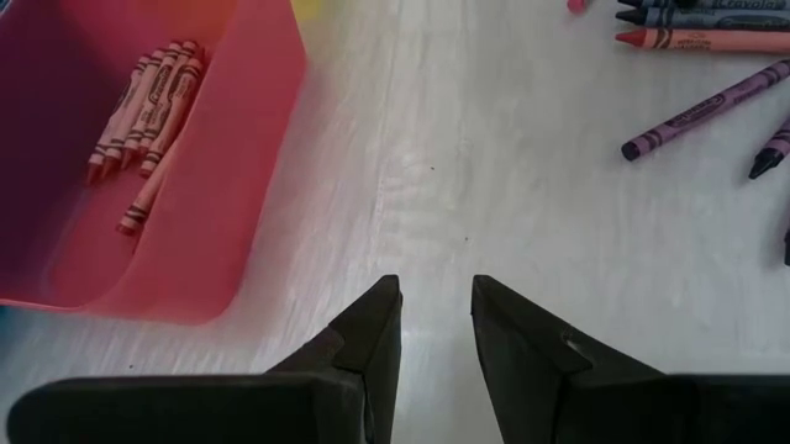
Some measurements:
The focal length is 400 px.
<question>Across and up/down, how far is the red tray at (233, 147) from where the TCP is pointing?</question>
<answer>left by 78mm; up by 30mm</answer>
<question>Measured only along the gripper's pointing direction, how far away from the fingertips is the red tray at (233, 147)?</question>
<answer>70mm</answer>
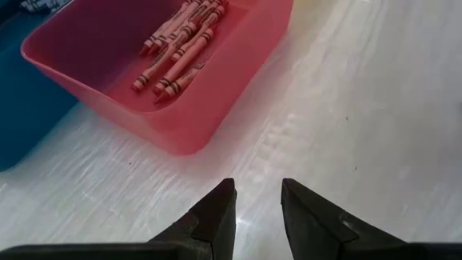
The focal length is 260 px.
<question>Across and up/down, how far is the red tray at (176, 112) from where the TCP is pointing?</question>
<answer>left by 40mm; up by 27mm</answer>
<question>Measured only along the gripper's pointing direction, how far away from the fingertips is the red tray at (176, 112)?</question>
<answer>37mm</answer>
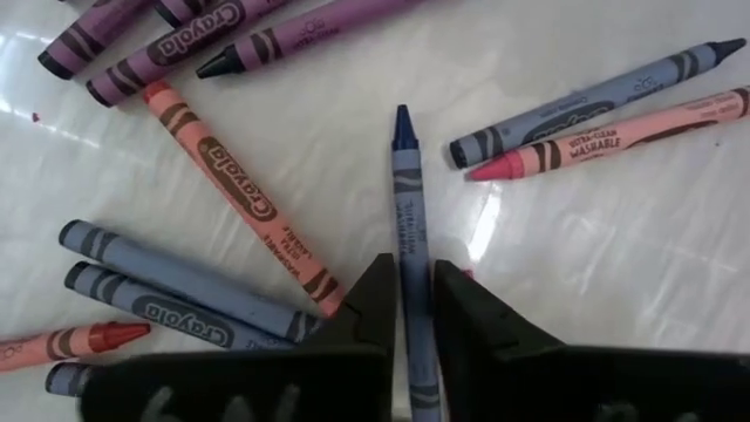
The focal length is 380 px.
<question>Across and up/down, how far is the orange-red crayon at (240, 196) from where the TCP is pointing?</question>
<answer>left by 48mm; up by 23mm</answer>
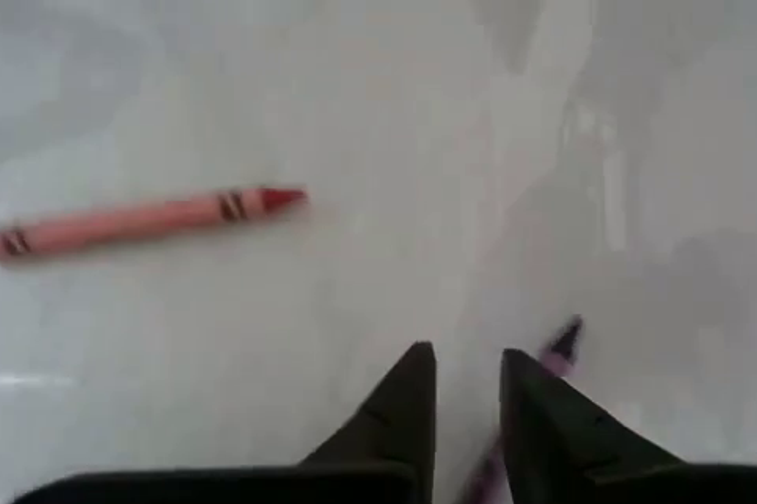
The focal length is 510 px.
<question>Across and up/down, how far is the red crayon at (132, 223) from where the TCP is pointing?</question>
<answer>left by 94mm; up by 20mm</answer>
